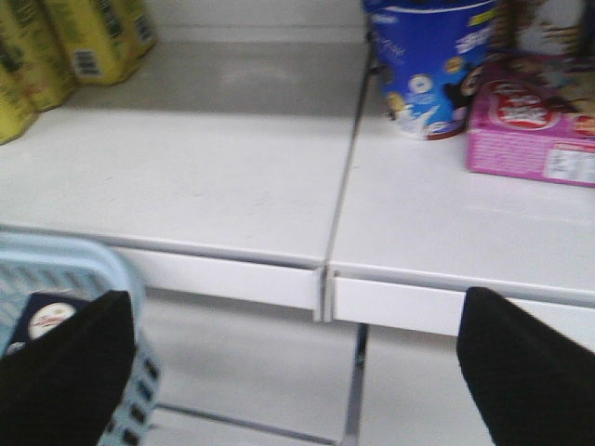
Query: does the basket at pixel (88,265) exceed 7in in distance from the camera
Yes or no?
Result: yes
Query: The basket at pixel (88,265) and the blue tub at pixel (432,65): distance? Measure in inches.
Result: 10.5in
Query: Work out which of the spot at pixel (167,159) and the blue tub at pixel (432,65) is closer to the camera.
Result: the blue tub at pixel (432,65)
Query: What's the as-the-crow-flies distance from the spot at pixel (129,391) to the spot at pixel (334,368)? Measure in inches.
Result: 11.8in
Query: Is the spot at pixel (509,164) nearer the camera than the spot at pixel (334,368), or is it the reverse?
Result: the spot at pixel (509,164)
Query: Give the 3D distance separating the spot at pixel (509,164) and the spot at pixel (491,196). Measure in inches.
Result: 1.0in
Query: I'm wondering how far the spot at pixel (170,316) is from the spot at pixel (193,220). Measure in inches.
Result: 12.4in
